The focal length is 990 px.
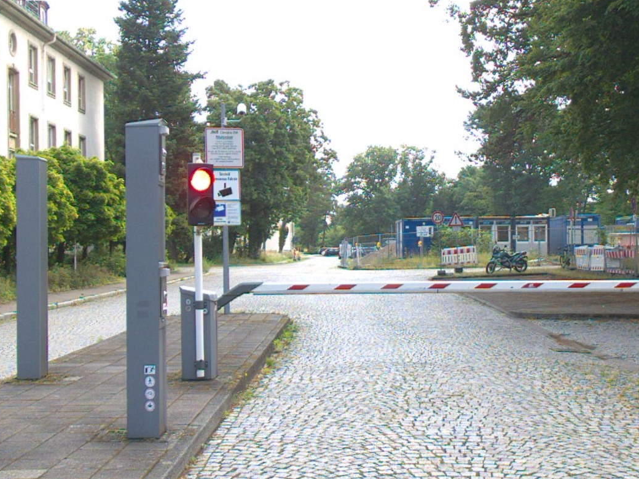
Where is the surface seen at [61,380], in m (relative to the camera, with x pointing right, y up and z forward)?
(-2.59, -1.36, 10.13)

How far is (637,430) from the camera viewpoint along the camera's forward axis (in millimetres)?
7924

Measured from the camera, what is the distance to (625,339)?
656 inches

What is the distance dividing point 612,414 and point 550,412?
1.82ft

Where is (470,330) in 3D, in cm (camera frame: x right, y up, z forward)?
(284, -162, 1855)

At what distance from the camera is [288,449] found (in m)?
7.33

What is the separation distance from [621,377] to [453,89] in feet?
140

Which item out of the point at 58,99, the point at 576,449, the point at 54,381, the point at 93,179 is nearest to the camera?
the point at 576,449

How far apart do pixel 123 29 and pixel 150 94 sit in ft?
13.0

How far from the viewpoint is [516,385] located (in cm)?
1054

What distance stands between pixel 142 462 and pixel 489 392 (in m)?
4.60

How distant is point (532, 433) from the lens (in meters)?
7.77

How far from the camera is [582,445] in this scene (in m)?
7.47

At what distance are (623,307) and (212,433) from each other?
51.7ft

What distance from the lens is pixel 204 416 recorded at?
799 cm

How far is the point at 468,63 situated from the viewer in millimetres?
47645

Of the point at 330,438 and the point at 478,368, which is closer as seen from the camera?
the point at 330,438

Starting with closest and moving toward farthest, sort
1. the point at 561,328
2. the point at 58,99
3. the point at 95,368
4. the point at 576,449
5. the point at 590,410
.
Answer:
the point at 576,449
the point at 590,410
the point at 95,368
the point at 561,328
the point at 58,99

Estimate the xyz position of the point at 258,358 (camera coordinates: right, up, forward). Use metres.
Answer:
(-0.74, -1.39, 12.23)

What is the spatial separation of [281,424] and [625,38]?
16.3m

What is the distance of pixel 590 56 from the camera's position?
73.5ft

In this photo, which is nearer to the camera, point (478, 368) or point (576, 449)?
point (576, 449)

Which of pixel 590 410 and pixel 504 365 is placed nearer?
pixel 590 410
